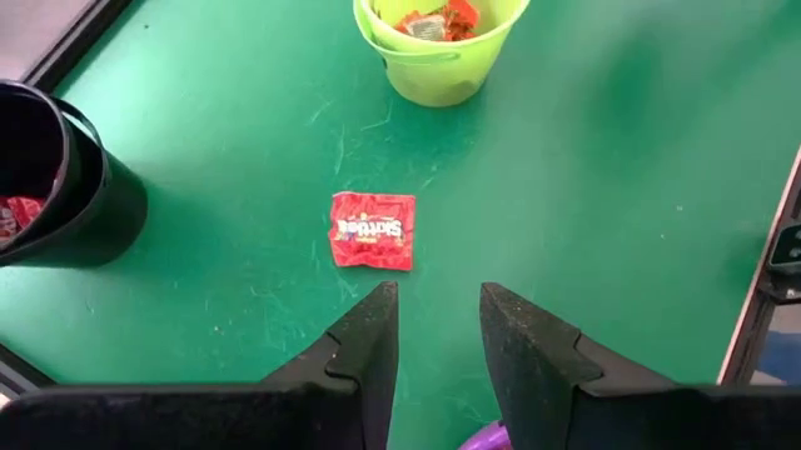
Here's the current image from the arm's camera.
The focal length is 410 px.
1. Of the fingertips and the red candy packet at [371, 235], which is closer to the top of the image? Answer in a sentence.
The red candy packet at [371, 235] is closer to the top edge than the fingertips.
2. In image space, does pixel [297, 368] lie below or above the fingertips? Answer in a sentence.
Pixel [297, 368] appears below the fingertips in the image.
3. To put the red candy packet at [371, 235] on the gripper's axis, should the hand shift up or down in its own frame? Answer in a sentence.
In the tool frame, pointing straight at the red candy packet at [371, 235] requires the gripper to move down.
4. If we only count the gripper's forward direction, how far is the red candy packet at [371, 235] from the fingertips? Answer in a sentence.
Along where the gripper points, the separation between its tips and the red candy packet at [371, 235] is 255 millimetres.
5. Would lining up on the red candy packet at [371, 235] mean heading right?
No.
